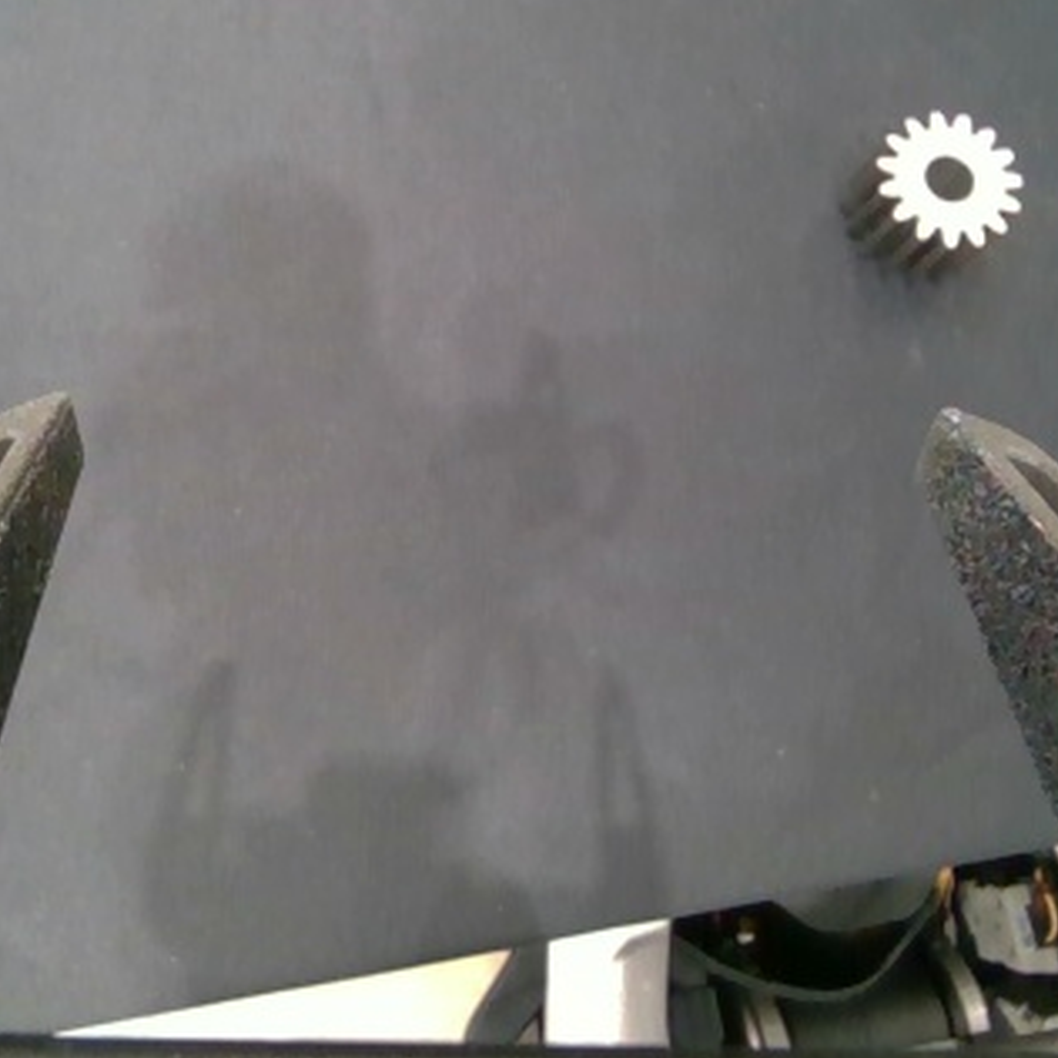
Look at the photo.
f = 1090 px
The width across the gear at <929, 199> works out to 3.6 centimetres.
